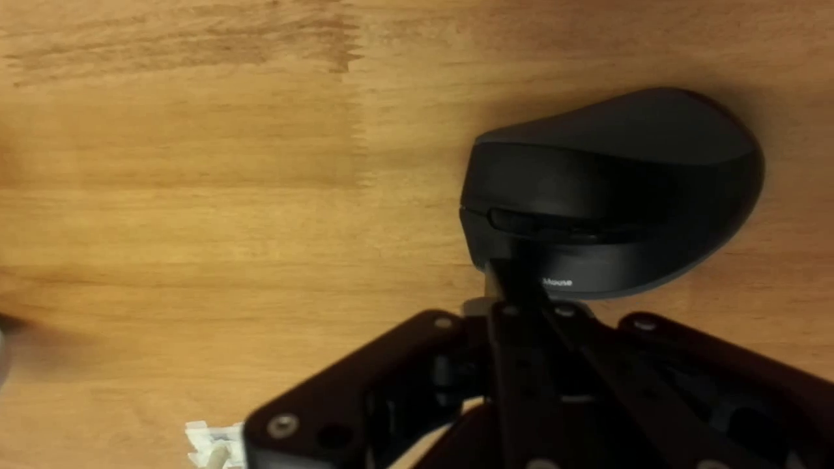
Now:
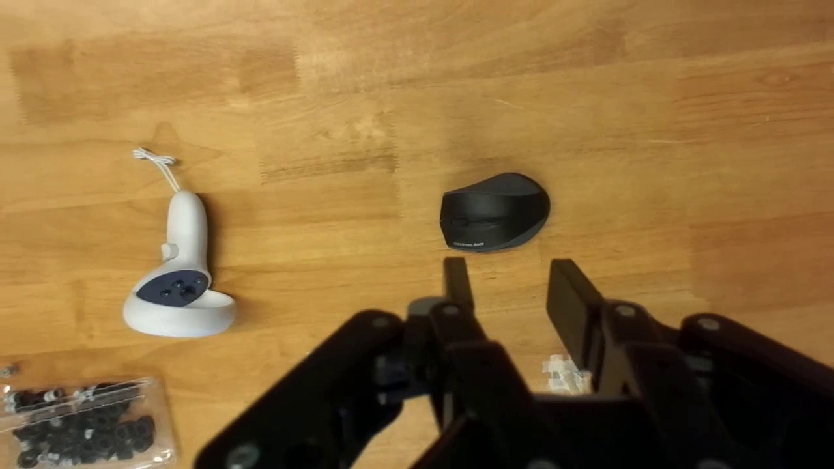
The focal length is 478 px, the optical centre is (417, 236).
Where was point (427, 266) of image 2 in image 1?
[426, 295]
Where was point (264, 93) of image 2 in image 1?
out of view
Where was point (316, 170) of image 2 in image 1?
[143, 57]
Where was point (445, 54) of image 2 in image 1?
out of view
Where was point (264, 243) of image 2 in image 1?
[57, 225]
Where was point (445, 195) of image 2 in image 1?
[480, 143]
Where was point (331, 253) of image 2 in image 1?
[211, 256]
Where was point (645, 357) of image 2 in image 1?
on the gripper
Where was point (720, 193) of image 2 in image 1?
out of view
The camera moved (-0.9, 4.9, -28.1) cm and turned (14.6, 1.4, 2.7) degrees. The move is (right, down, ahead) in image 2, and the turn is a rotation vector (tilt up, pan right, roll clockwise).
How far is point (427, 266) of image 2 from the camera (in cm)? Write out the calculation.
In image 1: (426, 295)
Lens distortion: small
With the camera's turn undone = (426, 295) rotated by (-14.6, -1.4, -2.7) degrees = (420, 425)
Parallax in y = 425 − 266 = 159 px
Pixels from centre = 425 − 236 = 189 px
Depth = (focal length × move down − pixels from centre × move ahead) / parallax = (478 × 4.9 − 189 × (-28.1)) / 159 = (2342.2 − (-5310.9)) / 159 = 7653.1 / 159 = 48.1 cm
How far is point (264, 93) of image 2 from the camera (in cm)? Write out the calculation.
In image 1: out of view, so can't triangulate
Depth by eye ≈ 45.5 cm
